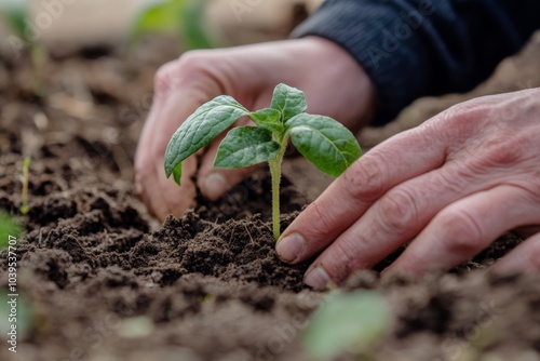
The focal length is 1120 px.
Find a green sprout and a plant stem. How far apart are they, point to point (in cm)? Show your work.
Green sprout: pixel (265, 138), depth ~ 42.7 cm
Plant stem: pixel (277, 187), depth ~ 44.2 cm
Offset in the image plane ~ 1.9 cm
Depth offset = 44.2 - 42.7 = 1.5 cm
Total distance = sqrt(offset in the image plane**2 + depth offset**2) = sqrt(1.9**2 + 1.5**2) = 2.4 cm
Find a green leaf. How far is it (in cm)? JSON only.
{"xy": [201, 131], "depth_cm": 41.9}
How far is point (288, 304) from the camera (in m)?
0.384
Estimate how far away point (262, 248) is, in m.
0.449
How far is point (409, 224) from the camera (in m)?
0.419
